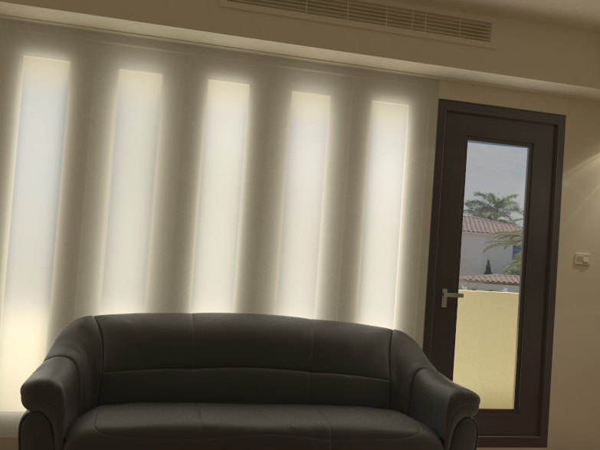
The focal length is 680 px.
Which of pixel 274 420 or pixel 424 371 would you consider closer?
pixel 274 420

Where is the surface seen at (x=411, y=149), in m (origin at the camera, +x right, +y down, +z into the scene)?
(0.77, -0.52, 4.65)

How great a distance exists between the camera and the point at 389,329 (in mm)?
4371

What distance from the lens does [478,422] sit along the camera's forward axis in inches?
186

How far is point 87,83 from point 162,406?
2.03 meters

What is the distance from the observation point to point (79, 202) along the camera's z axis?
13.8ft

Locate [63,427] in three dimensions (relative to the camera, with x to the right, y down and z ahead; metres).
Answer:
(-1.09, 0.94, 3.17)

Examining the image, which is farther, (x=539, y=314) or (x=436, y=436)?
(x=539, y=314)

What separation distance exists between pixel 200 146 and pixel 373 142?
1159 millimetres

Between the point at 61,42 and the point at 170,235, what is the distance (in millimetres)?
1342

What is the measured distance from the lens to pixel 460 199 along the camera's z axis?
476 centimetres

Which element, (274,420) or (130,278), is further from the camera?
(130,278)

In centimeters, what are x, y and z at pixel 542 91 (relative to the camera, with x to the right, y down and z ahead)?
(174, -96, 482)

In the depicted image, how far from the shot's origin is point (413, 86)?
4672 mm

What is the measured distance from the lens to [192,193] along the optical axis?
14.2ft

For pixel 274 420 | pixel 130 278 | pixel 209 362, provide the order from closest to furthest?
pixel 274 420
pixel 209 362
pixel 130 278

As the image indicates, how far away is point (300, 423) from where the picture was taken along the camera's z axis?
343cm

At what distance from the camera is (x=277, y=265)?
4.43 m

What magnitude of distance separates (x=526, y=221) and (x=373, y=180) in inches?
47.6

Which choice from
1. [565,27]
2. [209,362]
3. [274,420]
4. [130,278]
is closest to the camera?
[274,420]

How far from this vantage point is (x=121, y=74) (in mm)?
4278

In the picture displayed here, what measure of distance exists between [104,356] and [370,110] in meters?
2.31

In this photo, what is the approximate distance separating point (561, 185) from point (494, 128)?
2.15 feet
